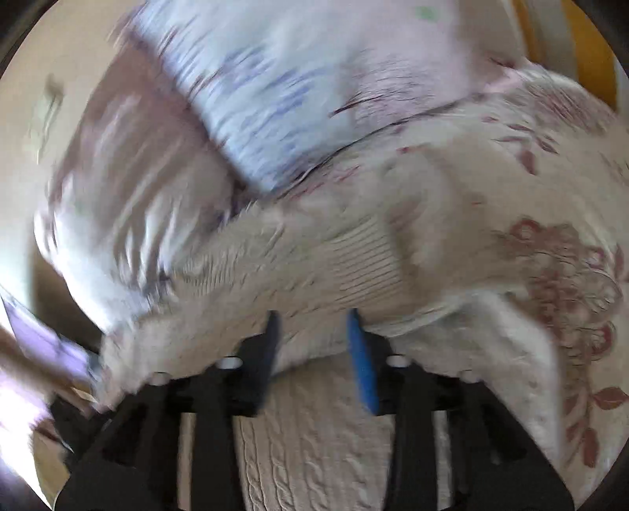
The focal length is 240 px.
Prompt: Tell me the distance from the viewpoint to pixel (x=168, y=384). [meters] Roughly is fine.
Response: Maybe 0.06 meters.

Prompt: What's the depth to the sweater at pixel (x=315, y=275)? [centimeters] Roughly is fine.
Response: 18 centimeters from the camera.

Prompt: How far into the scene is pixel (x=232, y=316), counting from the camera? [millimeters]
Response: Roughly 217 millimeters.

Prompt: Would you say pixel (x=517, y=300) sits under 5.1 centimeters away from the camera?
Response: No.

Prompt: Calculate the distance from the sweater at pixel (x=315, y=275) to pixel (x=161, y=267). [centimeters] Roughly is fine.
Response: I get 26 centimeters.

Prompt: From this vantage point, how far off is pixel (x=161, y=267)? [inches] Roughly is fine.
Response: Looks like 12 inches.

